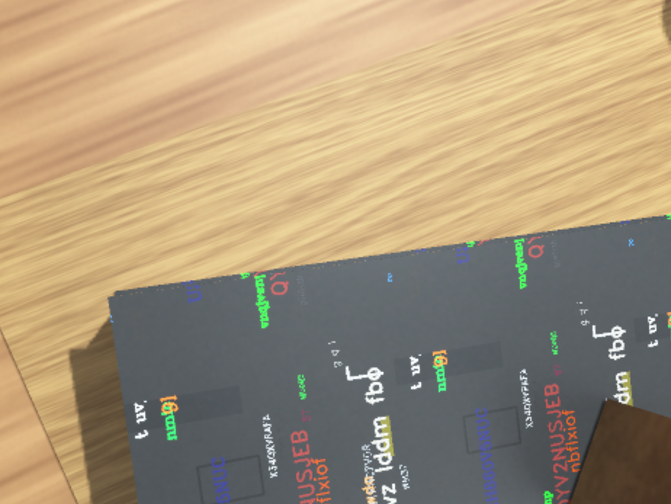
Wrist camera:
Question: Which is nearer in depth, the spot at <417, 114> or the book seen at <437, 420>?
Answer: the book seen at <437, 420>

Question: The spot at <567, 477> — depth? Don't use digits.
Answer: seven inches

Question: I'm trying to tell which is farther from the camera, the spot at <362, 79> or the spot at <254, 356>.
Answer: the spot at <362, 79>

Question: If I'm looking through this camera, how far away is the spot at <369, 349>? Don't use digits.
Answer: six inches

